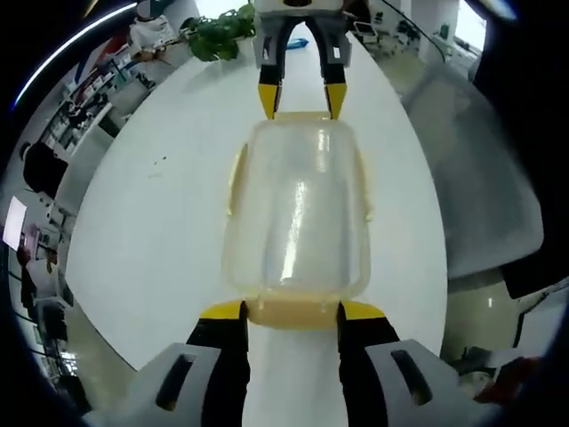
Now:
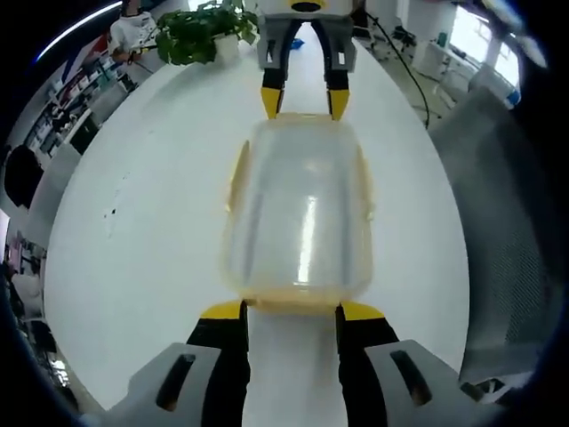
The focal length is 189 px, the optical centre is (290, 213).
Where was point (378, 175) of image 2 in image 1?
[354, 123]
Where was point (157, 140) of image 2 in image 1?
[199, 113]
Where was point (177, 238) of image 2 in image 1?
[222, 161]
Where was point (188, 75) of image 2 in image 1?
[213, 70]
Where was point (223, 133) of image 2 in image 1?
[252, 105]
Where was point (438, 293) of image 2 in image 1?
[404, 191]
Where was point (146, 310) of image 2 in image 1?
[190, 211]
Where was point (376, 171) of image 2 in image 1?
[353, 121]
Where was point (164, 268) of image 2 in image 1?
[211, 179]
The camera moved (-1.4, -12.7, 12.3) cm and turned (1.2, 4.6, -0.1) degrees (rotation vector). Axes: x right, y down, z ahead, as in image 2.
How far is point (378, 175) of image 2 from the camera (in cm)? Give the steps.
In image 1: (354, 123)
Lens distortion: too large to triangulate
Depth: about 23.3 cm
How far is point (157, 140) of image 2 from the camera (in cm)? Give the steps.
In image 1: (199, 113)
Lens distortion: too large to triangulate
Depth: about 31.1 cm
